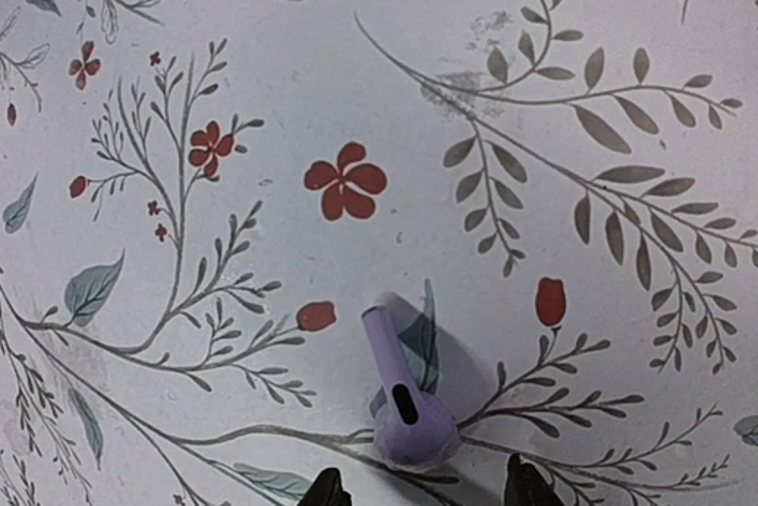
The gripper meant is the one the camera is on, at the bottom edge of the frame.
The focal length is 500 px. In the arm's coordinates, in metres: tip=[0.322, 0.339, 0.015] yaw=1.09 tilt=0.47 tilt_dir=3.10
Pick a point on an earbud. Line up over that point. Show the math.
Earbud: at (415, 427)
Going straight down, the gripper lands at: (434, 470)
Error right in the image ≈ -0.002 m
Error up in the image ≈ 0.014 m
Image right, in the arm's axes = (cos(yaw), sin(yaw)) = (cos(1.09), sin(1.09)) = (0.462, 0.887)
Image up, in the arm's axes = (-sin(yaw), cos(yaw)) = (-0.887, 0.462)
Move = error right * image right + error up * image up = -0.002 * (0.462, 0.887) + 0.014 * (-0.887, 0.462) = (-0.013, 0.005) m
Target = tip + move = (0.322, 0.339) + (-0.013, 0.005) = (0.309, 0.344) m
Length of the move = sqrt((-0.013)^2 + 0.005^2) = 0.014 m
Lined up before moving (within 0.02 m)? 0.014 < 0.02, so yes
